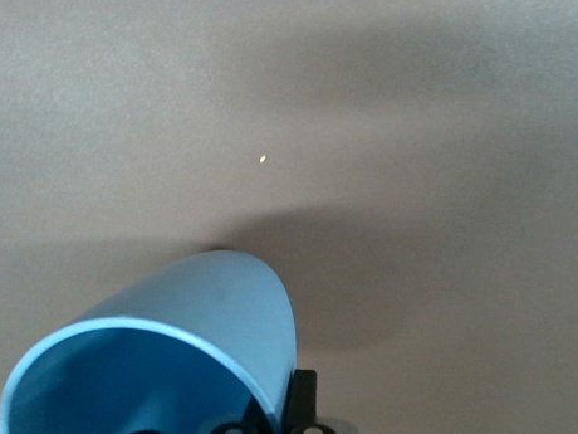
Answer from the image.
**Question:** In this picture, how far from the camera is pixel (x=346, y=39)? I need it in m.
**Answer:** approximately 0.208 m

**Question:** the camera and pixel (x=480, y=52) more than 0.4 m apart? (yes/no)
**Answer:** no

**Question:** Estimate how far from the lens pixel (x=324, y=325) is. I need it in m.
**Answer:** approximately 0.245 m

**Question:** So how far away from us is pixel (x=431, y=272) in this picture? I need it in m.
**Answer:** approximately 0.238 m

